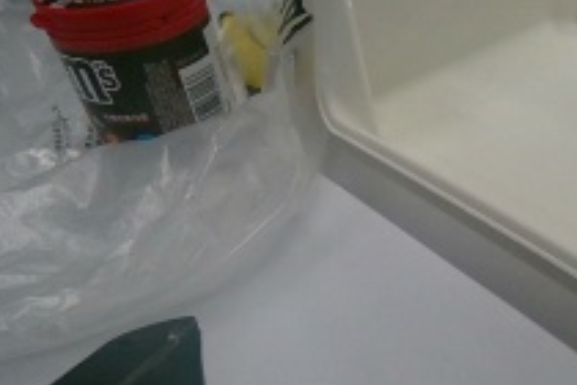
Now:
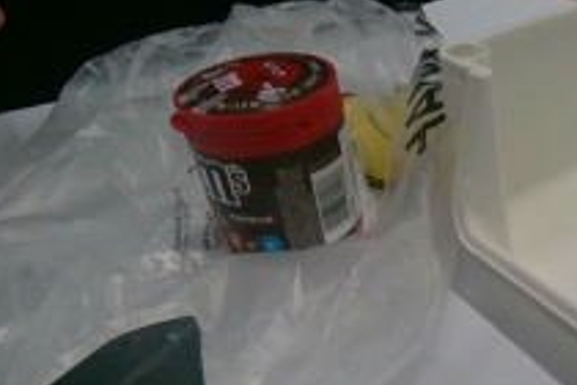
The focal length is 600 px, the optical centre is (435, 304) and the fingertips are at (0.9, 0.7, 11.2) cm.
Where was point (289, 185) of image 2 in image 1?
[158, 80]
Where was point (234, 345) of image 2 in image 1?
[108, 216]
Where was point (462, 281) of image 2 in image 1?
[334, 166]
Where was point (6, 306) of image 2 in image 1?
out of view
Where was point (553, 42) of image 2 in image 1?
out of view
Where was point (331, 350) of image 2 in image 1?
[199, 213]
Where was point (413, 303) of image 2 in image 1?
[276, 170]
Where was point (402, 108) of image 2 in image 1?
[276, 19]
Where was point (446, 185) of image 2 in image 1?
[309, 76]
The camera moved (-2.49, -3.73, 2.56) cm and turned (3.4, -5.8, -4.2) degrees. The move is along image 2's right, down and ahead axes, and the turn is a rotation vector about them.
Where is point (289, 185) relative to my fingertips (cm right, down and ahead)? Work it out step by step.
Match in image 1: (158, 80)
Lens distortion: small
Without the rotation = (158, 80) rotated by (-3.4, 5.8, 4.2) degrees = (248, 111)
Disparity in y = 111 - 185 = -74 px
Pixels from centre = 111 - 304 = -193 px
Depth = (focal length · move down - pixels from centre · move ahead) / disparity = (600 · (-3.73) - (-193) · 2.56) / (-74) = (-2238 - (-494.08)) / (-74) = -1743.92 / (-74) = 23.6 cm
Right of the camera = (x - centre x) · depth / focal length = (289 - 435) · 23.6 / 600 = -5.7 cm
Down from the camera = (y - centre y) · depth / focal length = (185 - 304) · 23.6 / 600 = -4.7 cm
From the fingertips = (right, down, depth) - fingertips = (-5.7, -4.7, 23.6) - (0.9, 0.7, 11.2) = (-6.6, -5.4, 12.4) cm
Would closing now pinch that exact spot? no
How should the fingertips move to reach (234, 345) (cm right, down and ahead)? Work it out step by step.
Match in image 1: (108, 216)
Lens distortion: small
Without the rotation = (108, 216) rotated by (-3.4, 5.8, 4.2) degrees = (191, 235)
Disparity in y = 235 - 345 = -110 px
Pixels from centre = 235 - 304 = -69 px
Depth = (focal length · move down - pixels from centre · move ahead) / disparity = (600 · (-3.73) - (-69) · 2.56) / (-110) = (-2238 - (-176.64)) / (-110) = -2061.36 / (-110) = 18.7 cm
Right of the camera = (x - centre x) · depth / focal length = (234 - 435) · 18.7 / 600 = -6.3 cm
Down from the camera = (y - centre y) · depth / focal length = (345 - 304) · 18.7 / 600 = 1.3 cm
From the fingertips = (right, down, depth) - fingertips = (-6.3, 1.3, 18.7) - (0.9, 0.7, 11.2) = (-7.2, 0.6, 7.5) cm
Would closing now pinch that exact spot? no
